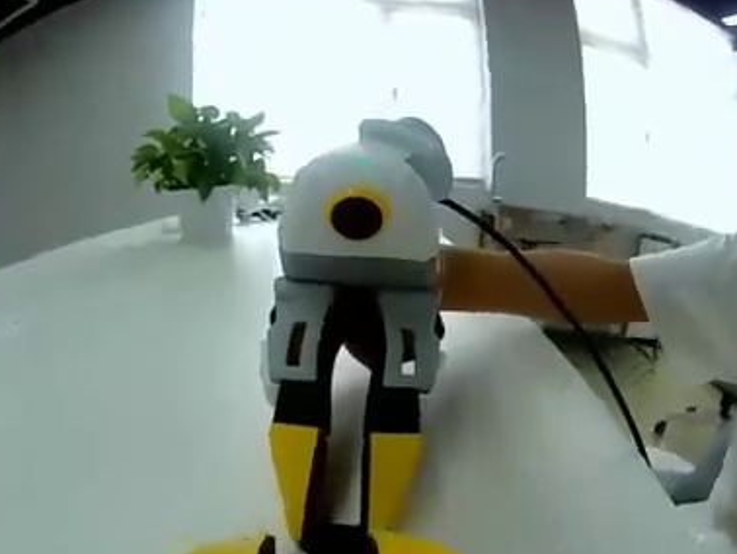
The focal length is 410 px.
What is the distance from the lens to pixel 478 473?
182mm

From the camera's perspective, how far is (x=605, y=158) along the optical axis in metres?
2.236

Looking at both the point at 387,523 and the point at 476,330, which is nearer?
the point at 387,523

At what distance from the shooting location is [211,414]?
0.723ft

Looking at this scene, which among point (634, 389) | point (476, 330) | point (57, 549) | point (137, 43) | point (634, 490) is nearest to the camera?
point (57, 549)

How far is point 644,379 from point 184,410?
8.009 ft

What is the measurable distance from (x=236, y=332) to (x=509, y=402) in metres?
0.236

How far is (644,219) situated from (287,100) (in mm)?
2352

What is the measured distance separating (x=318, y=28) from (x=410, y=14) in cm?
55.1

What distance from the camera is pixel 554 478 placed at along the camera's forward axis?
17.5 centimetres

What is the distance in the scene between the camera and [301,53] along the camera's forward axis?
2.196 meters

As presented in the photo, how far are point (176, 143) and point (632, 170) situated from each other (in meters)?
2.593

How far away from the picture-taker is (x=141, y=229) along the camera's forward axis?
1209mm

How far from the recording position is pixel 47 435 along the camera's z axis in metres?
0.174

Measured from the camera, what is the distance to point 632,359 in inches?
84.97

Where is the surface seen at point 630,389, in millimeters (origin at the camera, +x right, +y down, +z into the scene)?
(1409, 510, 1809)

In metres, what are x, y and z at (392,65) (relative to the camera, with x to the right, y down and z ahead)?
(0.182, -1.257, 2.225)

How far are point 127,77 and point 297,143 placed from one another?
1213mm

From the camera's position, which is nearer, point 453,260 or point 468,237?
point 453,260

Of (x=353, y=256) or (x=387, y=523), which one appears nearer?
(x=387, y=523)

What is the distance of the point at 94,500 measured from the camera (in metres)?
0.137

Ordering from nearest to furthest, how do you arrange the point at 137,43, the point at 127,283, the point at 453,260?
the point at 453,260, the point at 127,283, the point at 137,43

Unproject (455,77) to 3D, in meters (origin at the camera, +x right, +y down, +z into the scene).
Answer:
(0.547, -1.202, 2.240)
